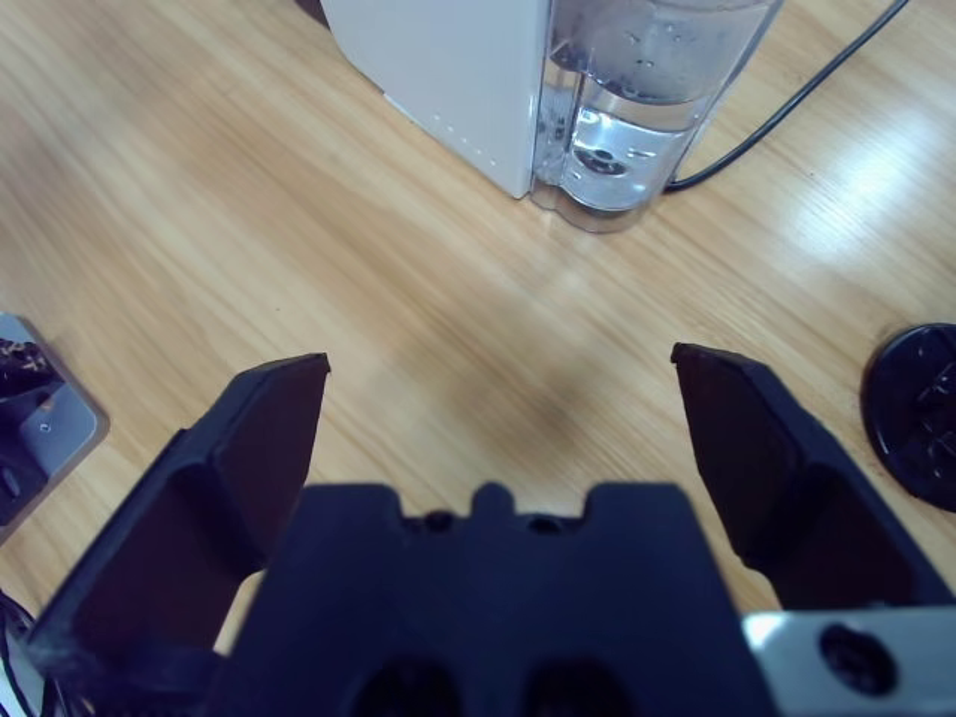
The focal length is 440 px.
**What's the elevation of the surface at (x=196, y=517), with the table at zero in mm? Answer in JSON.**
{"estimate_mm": 181}

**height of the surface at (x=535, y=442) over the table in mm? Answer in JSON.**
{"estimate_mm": 0}

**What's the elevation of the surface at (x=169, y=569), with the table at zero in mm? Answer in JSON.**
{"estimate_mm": 185}

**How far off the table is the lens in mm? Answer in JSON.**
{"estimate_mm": 257}

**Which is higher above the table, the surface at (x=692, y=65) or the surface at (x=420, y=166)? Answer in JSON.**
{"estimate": "surface at (x=692, y=65)"}

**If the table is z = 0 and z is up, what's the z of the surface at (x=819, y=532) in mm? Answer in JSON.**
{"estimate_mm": 178}

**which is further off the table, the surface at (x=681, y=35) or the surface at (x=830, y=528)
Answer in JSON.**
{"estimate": "surface at (x=830, y=528)"}

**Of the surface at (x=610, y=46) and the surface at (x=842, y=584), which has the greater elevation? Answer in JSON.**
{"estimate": "surface at (x=842, y=584)"}

